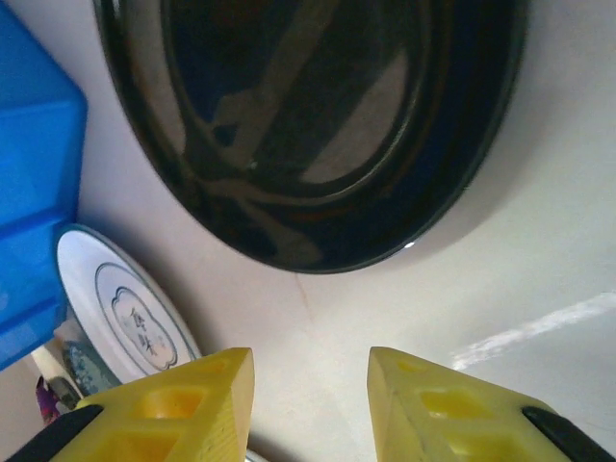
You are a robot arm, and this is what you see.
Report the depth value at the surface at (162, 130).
16 cm

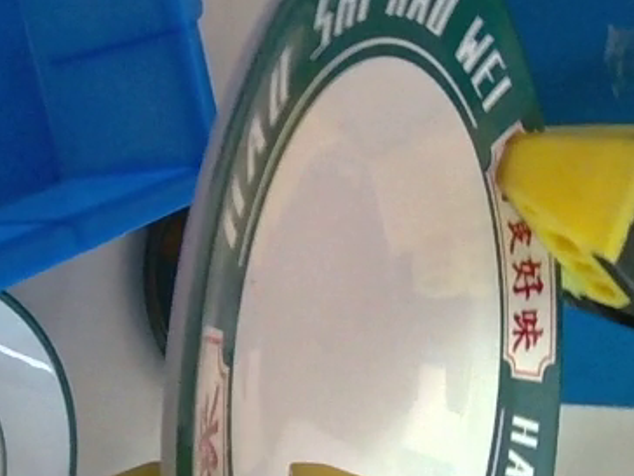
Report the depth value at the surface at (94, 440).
36 cm

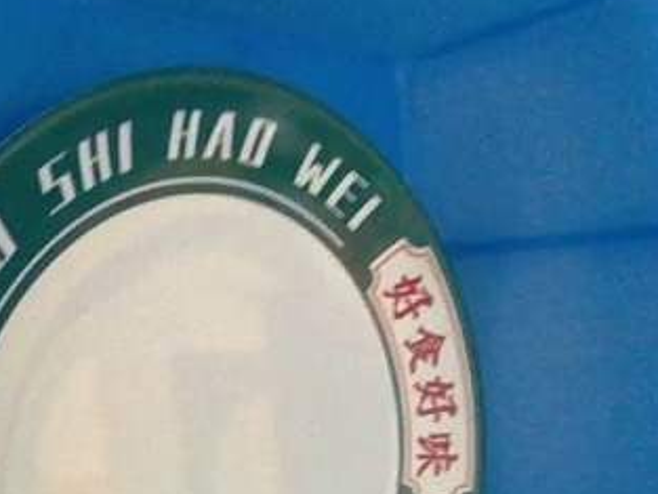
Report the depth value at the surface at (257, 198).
20 cm

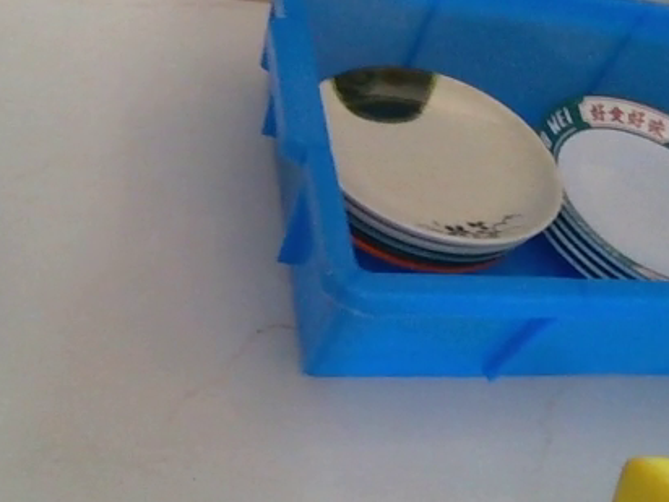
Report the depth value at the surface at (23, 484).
25 cm

